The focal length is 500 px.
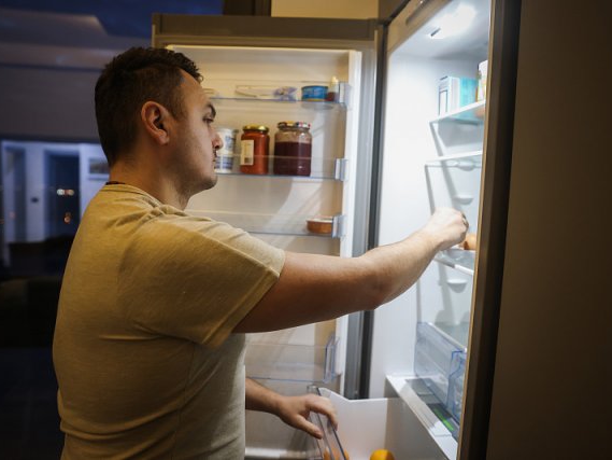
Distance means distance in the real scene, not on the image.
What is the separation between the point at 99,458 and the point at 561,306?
0.83 meters

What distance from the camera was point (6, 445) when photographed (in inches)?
99.6

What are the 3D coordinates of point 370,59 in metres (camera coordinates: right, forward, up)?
(0.20, 1.55, 0.53)

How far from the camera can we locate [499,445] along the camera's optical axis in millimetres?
855

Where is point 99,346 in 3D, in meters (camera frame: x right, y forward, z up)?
(-0.37, 0.89, -0.21)

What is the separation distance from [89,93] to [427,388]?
2155 millimetres

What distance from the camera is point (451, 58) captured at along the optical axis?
5.16 feet

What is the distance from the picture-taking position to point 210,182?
1110mm

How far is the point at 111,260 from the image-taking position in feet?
2.80

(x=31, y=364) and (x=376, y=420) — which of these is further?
(x=31, y=364)

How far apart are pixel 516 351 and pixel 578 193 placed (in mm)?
288

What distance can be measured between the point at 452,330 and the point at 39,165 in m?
2.28

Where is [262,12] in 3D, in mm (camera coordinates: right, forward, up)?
(-157, 1826, 795)

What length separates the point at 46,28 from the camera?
97.3 inches

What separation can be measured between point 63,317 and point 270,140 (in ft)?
3.00

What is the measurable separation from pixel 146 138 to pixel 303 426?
832 mm

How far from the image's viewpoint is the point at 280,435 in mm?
1736

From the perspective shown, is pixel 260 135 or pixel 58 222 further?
pixel 58 222

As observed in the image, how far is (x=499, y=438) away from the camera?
2.81 ft

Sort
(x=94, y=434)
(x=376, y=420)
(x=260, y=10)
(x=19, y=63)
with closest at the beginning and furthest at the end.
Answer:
1. (x=94, y=434)
2. (x=376, y=420)
3. (x=260, y=10)
4. (x=19, y=63)

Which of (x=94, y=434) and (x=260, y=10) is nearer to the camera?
(x=94, y=434)

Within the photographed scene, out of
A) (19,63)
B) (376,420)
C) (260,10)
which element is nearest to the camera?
(376,420)

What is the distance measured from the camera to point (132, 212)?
88cm
